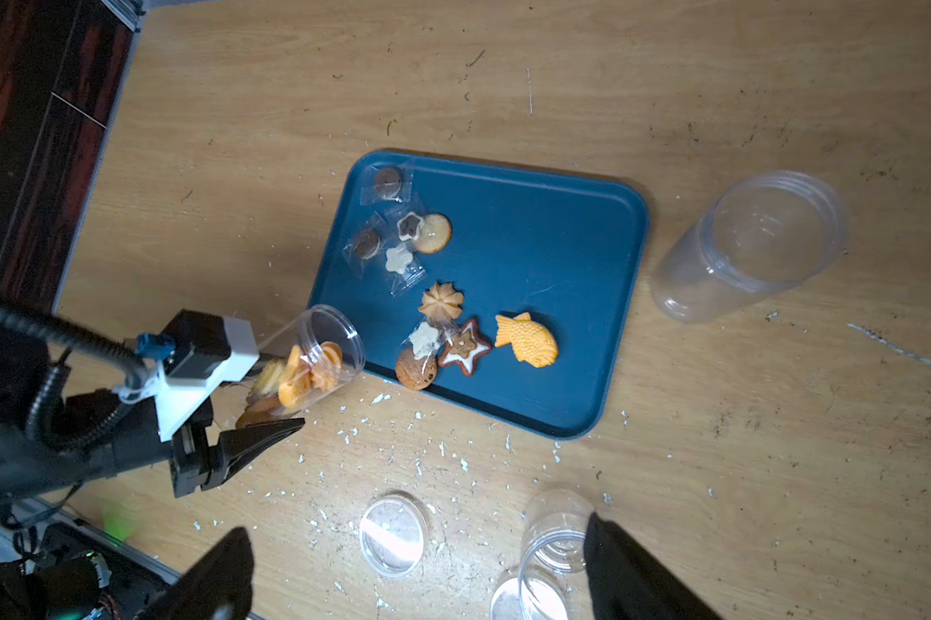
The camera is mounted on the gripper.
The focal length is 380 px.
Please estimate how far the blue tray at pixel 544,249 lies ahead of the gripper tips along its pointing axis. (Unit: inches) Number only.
11.3
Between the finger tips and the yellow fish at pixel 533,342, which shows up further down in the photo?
the finger tips
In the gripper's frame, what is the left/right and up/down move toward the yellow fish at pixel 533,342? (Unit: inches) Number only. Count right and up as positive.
4.0, -2.6
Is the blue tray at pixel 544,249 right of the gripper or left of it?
right
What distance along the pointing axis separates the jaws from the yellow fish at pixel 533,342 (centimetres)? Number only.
22.8
